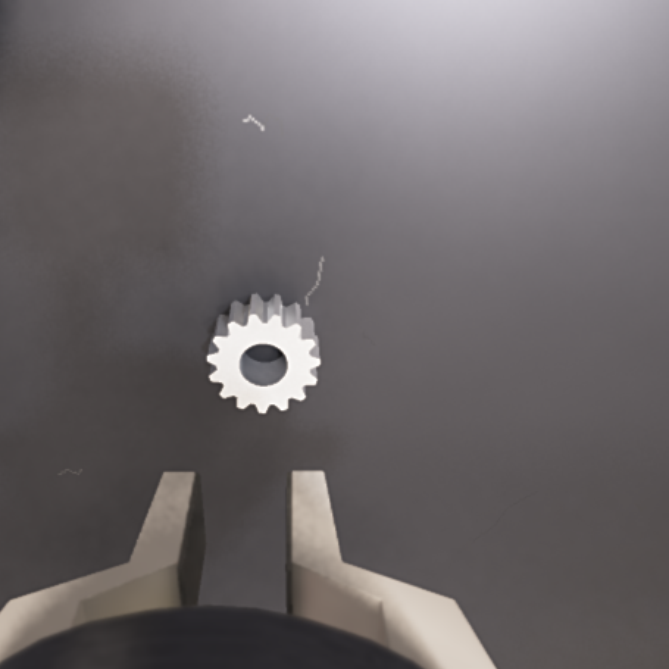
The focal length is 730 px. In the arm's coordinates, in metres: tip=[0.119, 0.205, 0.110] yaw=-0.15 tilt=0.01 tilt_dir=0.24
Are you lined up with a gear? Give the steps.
Gear: at (259, 374)
Where the gripper would land: (257, 336)
Gap right in the image ~ 0.000 m
Gap up in the image ~ -0.008 m
Image right, in the arm's axes = (cos(yaw), sin(yaw)) = (cos(-0.15), sin(-0.15)) = (0.989, -0.149)
Image up, in the arm's axes = (-sin(yaw), cos(yaw)) = (0.149, 0.989)
Move = gap right * image right + gap up * image up = 0.000 * (0.989, -0.149) + (-0.008) * (0.149, 0.989) = (-0.001, -0.008) m
New position = tip + move = (0.119, 0.205) + (-0.001, -0.008) = (0.118, 0.197) m
Distance to move = sqrt((-0.001)**2 + (-0.008)**2) = 0.008 m
Lined up (within 0.02 m)? 0.008 < 0.02, so yes
